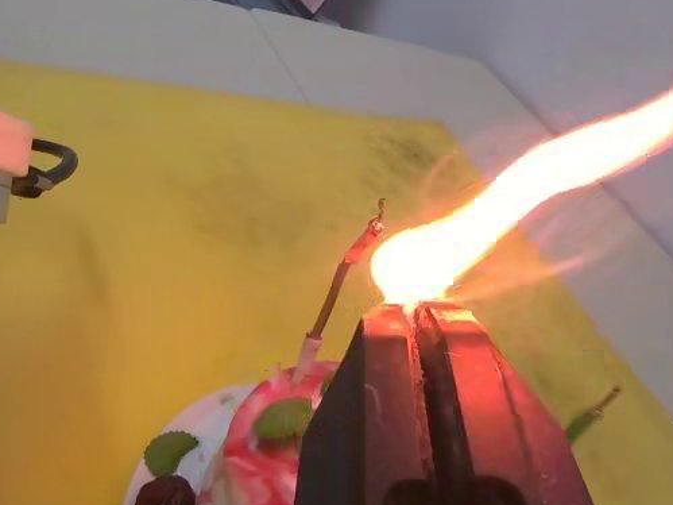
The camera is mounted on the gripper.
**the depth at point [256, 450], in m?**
0.157 m

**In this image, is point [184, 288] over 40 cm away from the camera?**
no

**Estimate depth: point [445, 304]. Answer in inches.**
3.6 in

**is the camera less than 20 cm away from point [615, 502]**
no

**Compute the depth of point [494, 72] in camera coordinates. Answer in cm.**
81.8 cm

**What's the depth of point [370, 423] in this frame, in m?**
0.063 m

